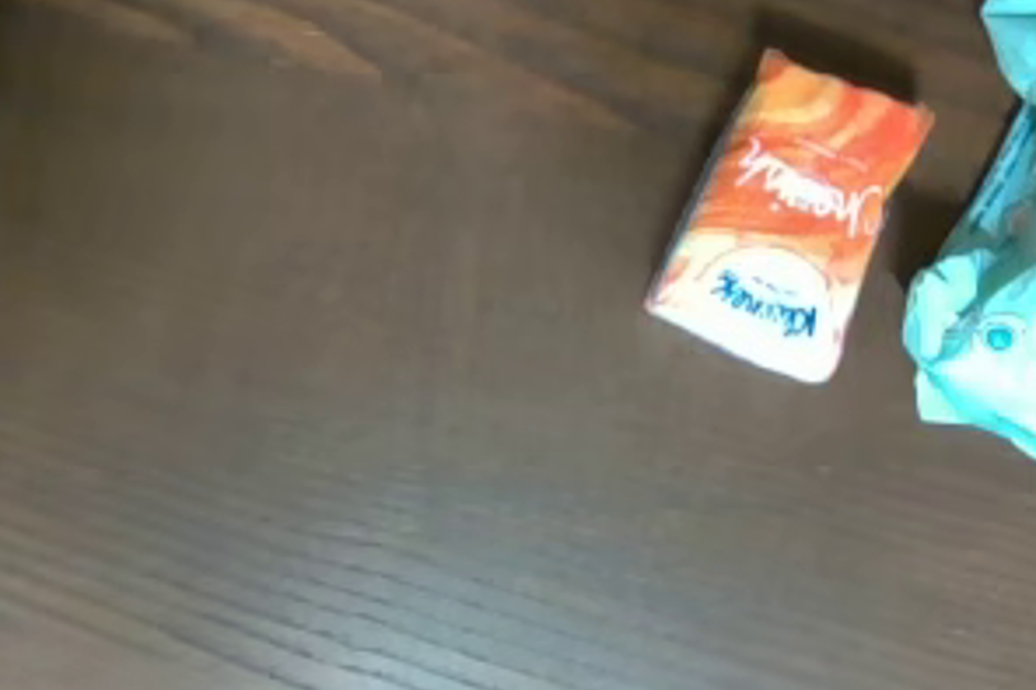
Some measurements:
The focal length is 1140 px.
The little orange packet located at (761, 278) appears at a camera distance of 28.6 cm.
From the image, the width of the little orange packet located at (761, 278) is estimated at 4.5 cm.
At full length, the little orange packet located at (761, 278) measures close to 7.2 cm.
